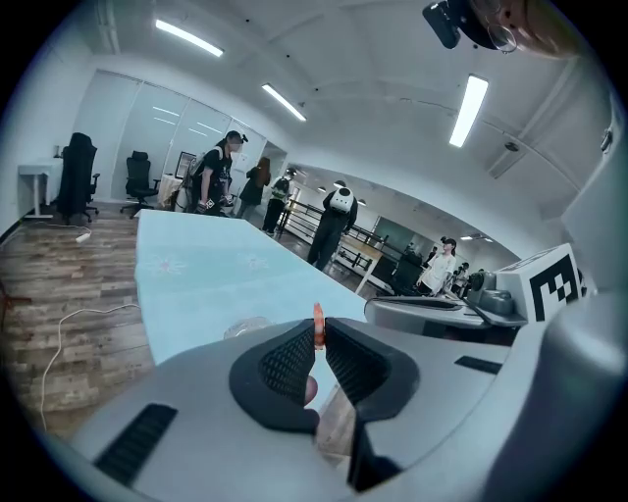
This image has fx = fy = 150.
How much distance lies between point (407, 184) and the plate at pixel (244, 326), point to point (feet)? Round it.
11
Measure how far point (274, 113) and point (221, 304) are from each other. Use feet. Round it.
15
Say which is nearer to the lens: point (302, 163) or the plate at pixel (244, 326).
plate at pixel (244, 326)
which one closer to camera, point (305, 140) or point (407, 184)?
point (407, 184)
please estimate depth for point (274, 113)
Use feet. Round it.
10
